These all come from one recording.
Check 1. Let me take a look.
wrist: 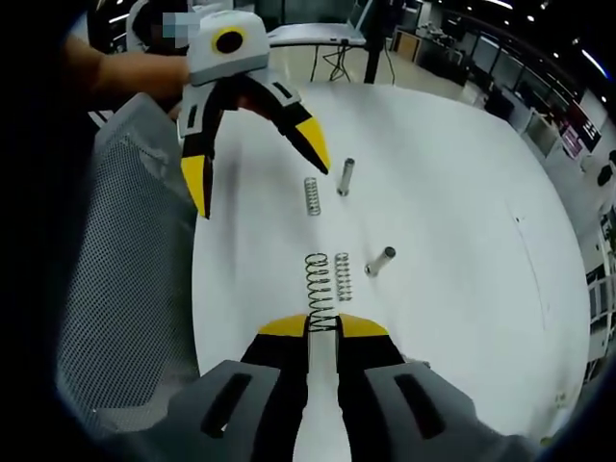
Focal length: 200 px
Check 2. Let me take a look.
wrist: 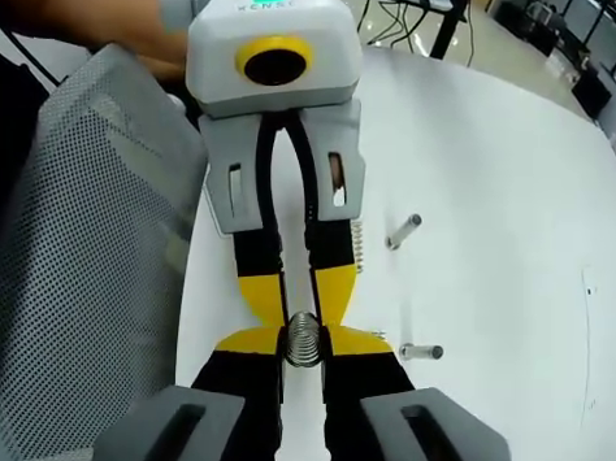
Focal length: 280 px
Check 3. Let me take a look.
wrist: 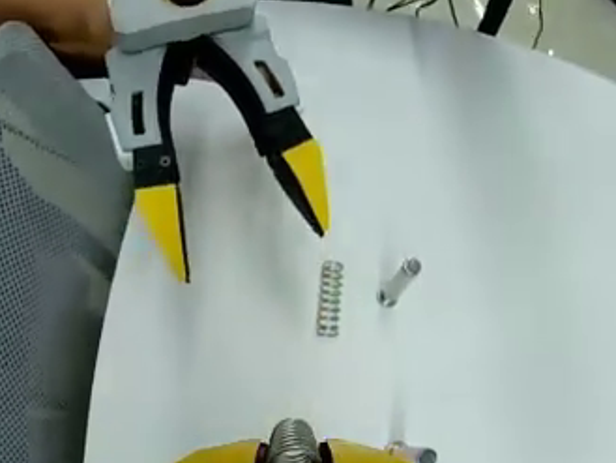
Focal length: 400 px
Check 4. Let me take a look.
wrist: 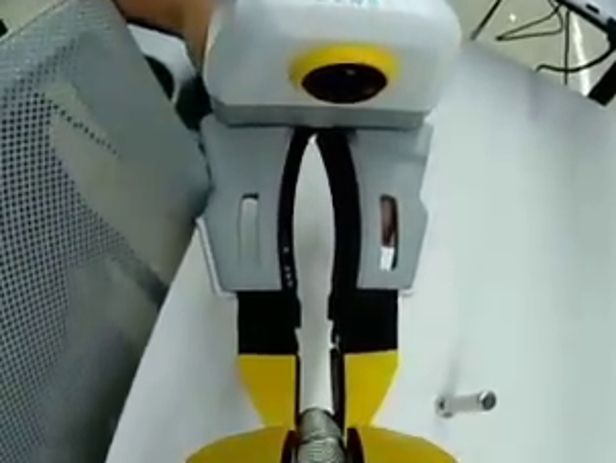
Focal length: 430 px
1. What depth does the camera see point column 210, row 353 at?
26.5 centimeters
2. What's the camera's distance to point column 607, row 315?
31.6 centimeters
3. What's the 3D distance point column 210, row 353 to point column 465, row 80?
36.1 centimeters
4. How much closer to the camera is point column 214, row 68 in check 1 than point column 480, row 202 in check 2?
19.3 centimeters
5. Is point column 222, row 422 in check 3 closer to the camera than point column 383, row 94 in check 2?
yep
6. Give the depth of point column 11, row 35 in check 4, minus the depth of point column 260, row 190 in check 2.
2.3 centimeters
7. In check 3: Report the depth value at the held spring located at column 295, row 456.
10.4 centimeters
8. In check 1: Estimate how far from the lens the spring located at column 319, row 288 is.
21.1 centimeters
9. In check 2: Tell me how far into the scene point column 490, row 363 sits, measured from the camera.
22.7 centimeters
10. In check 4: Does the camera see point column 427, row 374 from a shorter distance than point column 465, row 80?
yep
